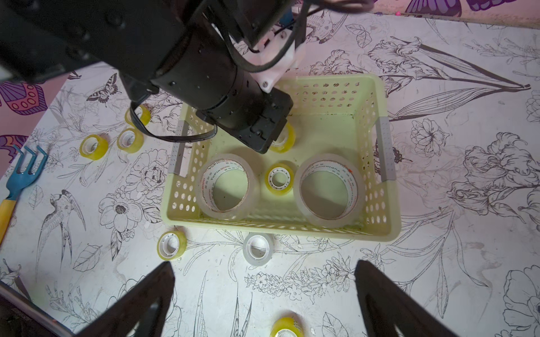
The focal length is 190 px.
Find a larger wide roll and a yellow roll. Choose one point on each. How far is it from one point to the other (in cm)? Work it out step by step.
Larger wide roll: at (330, 163), depth ≈ 28.8 cm
Yellow roll: at (94, 145), depth ≈ 41.5 cm
Difference in the image plane ≈ 47.4 cm
Depth difference = 41.5 - 28.8 = 12.7 cm
Straight-line distance = √(difference in the image plane² + depth difference²) = √(47.4² + 12.7²) = 49.1 cm
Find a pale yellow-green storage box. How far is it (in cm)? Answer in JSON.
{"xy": [338, 113], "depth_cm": 34.7}
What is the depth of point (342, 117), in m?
0.345
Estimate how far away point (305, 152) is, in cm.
33.6
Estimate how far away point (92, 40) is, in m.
0.079
